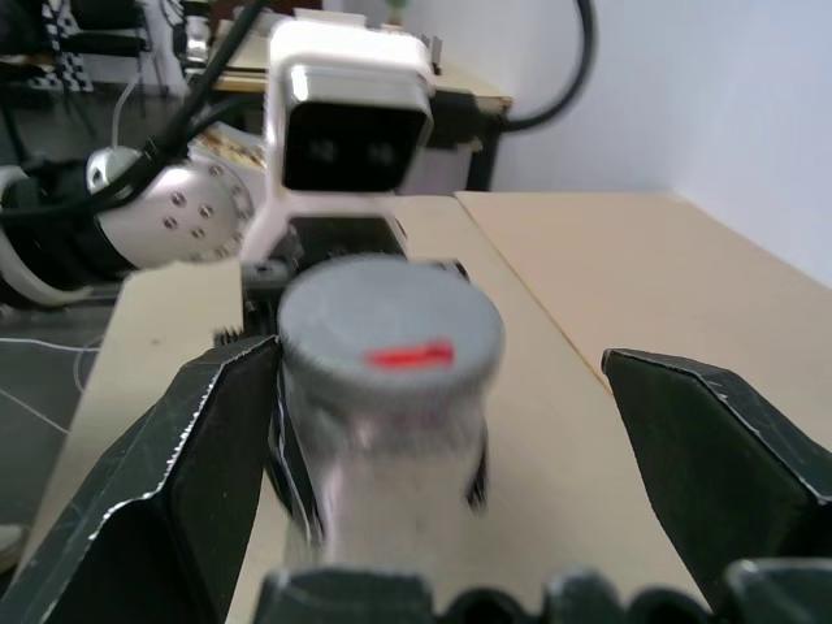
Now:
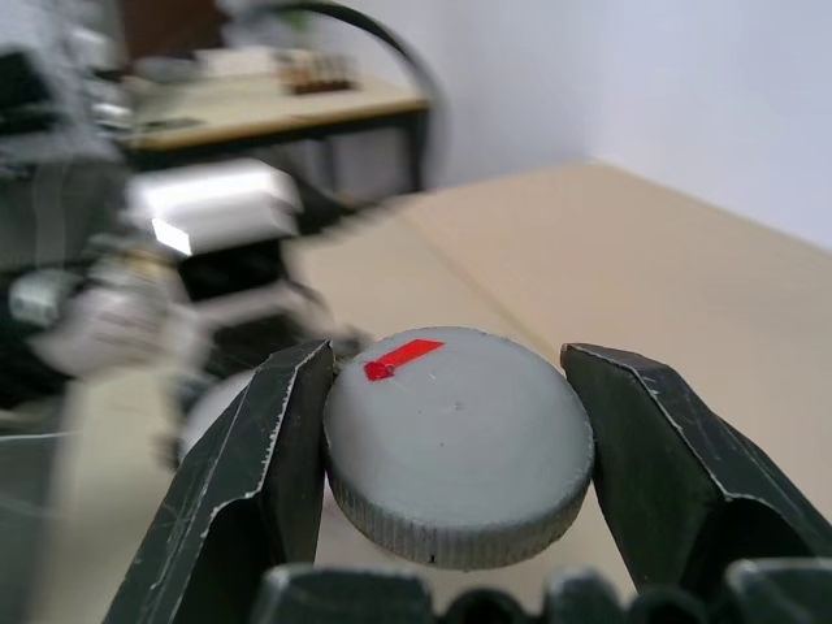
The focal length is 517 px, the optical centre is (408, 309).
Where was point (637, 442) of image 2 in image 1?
on the gripper
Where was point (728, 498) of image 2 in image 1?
on the gripper
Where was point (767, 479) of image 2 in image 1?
on the gripper
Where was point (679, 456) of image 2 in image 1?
on the gripper
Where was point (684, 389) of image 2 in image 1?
on the gripper
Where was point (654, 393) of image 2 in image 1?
on the gripper
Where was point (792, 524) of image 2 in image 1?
on the gripper
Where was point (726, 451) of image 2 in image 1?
on the gripper
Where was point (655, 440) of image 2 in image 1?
on the gripper
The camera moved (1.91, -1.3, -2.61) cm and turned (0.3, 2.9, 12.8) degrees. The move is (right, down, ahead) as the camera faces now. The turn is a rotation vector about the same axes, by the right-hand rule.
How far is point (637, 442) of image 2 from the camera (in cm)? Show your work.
Same point in image 1: it moves with the camera, so can't triangulate
Depth ≈ 7.3 cm
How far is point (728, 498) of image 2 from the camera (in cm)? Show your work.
Same point in image 1: it moves with the camera, so can't triangulate
Depth ≈ 5.8 cm
